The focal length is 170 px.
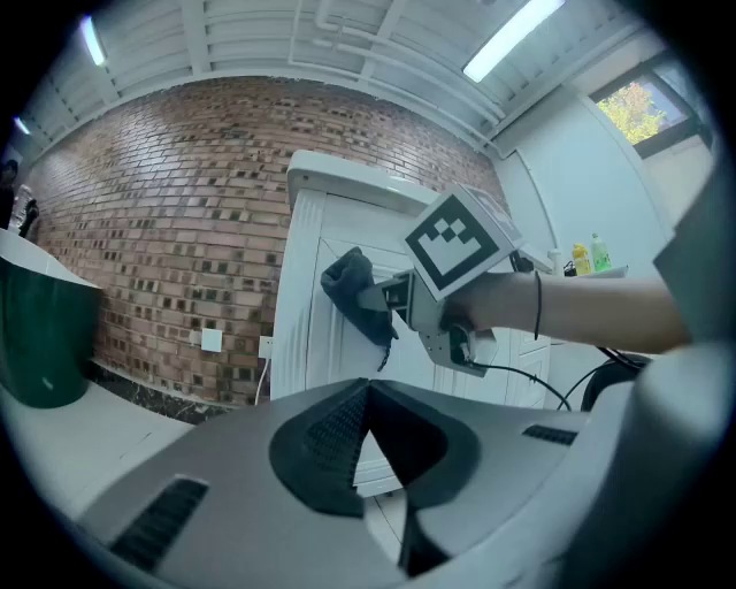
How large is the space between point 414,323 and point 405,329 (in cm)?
18.5

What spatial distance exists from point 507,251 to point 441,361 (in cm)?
11.6

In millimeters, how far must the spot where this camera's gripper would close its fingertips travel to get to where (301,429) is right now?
67

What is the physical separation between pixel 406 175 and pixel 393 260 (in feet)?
3.461

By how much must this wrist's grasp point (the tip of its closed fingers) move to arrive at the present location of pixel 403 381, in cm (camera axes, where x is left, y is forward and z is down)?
(-6.1, 19.8, 11.9)

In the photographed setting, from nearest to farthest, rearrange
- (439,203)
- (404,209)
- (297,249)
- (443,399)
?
(443,399) < (439,203) < (297,249) < (404,209)

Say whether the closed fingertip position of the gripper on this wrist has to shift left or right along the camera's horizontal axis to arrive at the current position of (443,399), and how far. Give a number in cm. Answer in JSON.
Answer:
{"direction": "right", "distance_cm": 3.0}

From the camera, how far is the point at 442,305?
5.17 inches

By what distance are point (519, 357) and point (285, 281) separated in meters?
0.699

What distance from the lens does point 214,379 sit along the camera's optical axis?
53.3 cm

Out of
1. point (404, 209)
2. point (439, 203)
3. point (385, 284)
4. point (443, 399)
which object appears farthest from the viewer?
point (404, 209)

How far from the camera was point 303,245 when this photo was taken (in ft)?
0.906

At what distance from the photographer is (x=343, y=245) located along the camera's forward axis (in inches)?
11.86

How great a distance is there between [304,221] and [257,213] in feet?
2.048

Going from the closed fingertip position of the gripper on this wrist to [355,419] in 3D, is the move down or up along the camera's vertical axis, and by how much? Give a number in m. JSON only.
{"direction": "down", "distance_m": 0.019}

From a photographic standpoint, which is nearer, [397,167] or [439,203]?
[439,203]

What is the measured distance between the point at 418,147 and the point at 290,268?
156.4 cm

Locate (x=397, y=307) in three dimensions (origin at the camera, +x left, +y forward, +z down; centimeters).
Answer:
(-3.0, 17.4, 1.6)

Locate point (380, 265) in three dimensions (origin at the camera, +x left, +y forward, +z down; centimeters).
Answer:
(-2.4, 32.1, -5.0)

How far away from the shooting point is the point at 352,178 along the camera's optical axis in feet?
0.886

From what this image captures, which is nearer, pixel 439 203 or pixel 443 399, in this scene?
pixel 443 399

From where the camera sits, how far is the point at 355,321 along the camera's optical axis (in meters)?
0.245

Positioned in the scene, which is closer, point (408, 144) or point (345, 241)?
point (345, 241)

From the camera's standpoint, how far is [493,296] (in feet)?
0.388

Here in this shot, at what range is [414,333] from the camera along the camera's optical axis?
33.2 cm

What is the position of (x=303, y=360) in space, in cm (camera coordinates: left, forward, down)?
(10.1, 25.3, 10.9)

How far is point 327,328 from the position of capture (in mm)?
274
